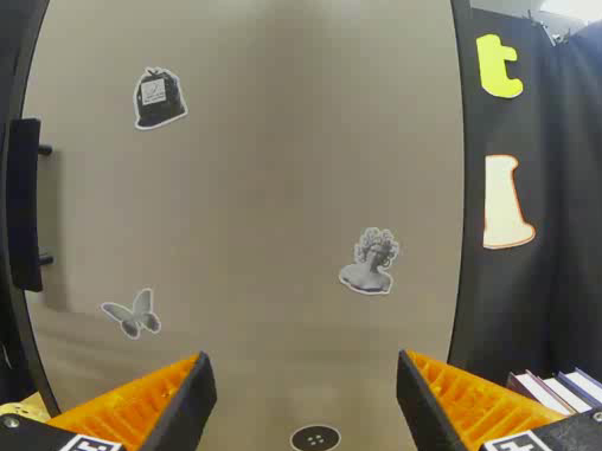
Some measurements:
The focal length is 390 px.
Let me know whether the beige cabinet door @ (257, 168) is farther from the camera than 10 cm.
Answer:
yes
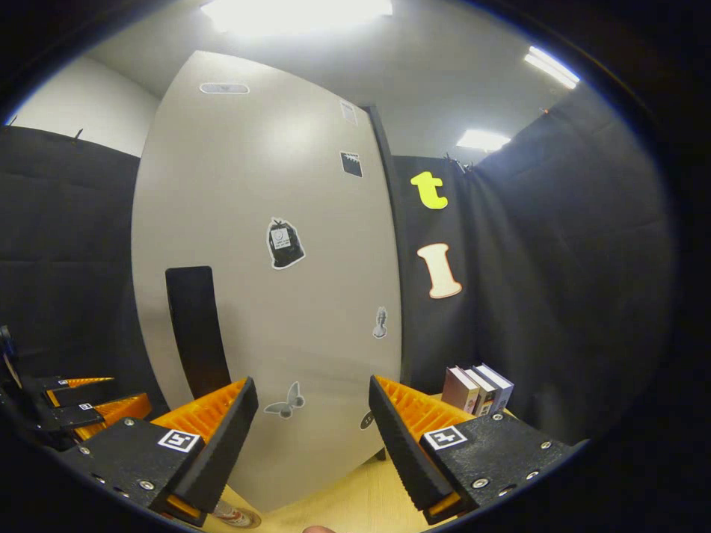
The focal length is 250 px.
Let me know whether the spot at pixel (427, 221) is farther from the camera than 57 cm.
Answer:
yes
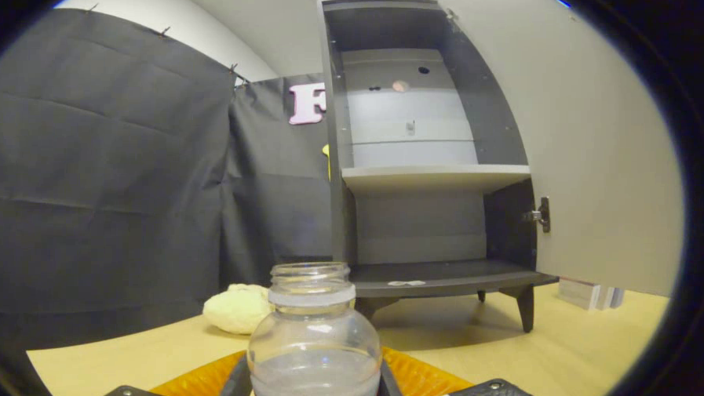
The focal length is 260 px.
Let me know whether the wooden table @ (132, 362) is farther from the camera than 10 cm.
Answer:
yes
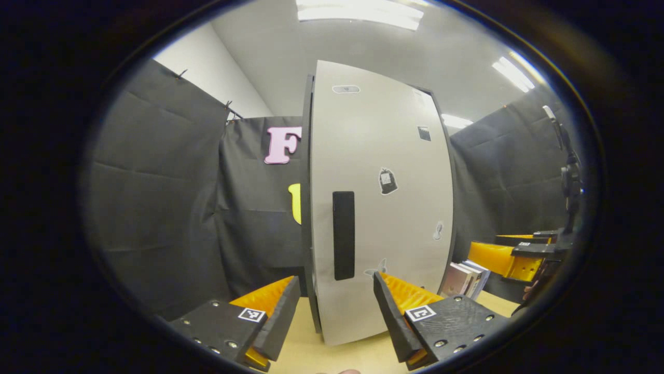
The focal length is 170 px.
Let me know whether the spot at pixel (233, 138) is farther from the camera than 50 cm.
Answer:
yes
